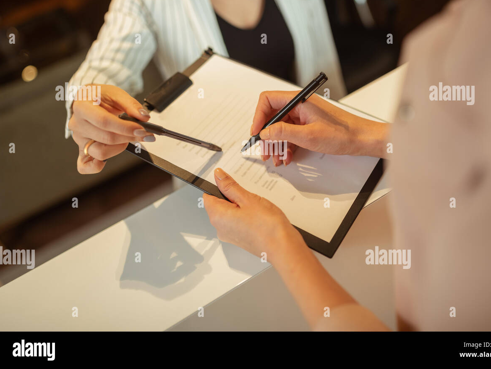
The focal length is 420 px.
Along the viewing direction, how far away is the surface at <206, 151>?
As far as I can tell, the surface at <206, 151> is 534 mm from the camera.
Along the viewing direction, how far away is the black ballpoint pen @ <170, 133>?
As far as I can tell, the black ballpoint pen @ <170, 133> is 508 mm from the camera.
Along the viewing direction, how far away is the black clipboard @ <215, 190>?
As far as I can tell, the black clipboard @ <215, 190> is 499 mm from the camera.
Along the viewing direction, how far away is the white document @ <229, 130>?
As far as I can tell, the white document @ <229, 130> is 556 mm from the camera.
